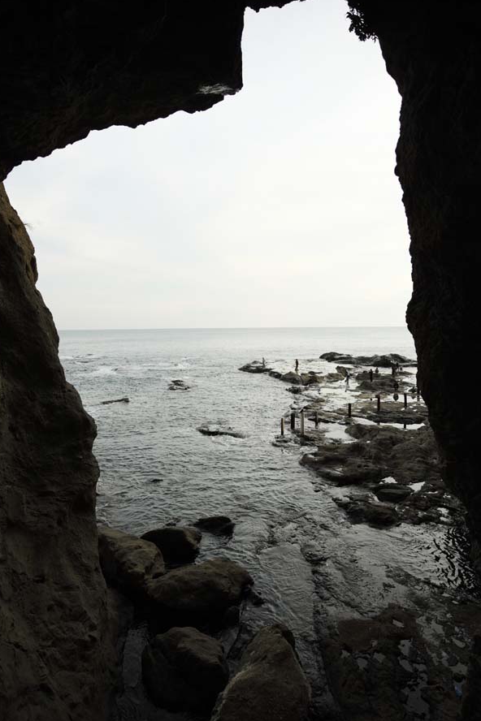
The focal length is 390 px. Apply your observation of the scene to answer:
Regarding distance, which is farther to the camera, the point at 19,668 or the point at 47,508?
the point at 47,508

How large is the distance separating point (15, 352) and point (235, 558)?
9655mm

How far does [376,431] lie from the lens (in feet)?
88.4

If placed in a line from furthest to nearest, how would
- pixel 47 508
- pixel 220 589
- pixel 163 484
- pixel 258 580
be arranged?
pixel 163 484 > pixel 258 580 > pixel 220 589 > pixel 47 508

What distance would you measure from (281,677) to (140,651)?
3659 millimetres

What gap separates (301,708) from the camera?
6473 millimetres

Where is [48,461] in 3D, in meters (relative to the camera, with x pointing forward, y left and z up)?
(7.91, 3.95, -2.08)

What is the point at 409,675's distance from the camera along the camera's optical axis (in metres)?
8.19

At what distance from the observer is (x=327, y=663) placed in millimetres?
8598

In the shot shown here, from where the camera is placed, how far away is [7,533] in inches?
261

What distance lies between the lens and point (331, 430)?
1178 inches

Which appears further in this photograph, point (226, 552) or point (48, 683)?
point (226, 552)

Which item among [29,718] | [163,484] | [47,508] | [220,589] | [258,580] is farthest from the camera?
[163,484]

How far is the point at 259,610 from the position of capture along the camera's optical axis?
10.3 m

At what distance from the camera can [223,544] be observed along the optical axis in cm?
1405

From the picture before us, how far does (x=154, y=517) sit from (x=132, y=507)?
1.44 meters

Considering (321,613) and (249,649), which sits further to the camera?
(321,613)

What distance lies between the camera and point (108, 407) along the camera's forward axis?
3889 centimetres

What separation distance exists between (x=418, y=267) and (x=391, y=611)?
8833 millimetres

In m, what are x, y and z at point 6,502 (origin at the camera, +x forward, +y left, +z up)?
(6.73, 4.08, -2.48)

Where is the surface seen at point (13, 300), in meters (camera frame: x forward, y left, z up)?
(7.89, 4.70, 1.23)

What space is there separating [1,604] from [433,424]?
8203mm

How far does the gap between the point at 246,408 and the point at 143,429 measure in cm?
1160
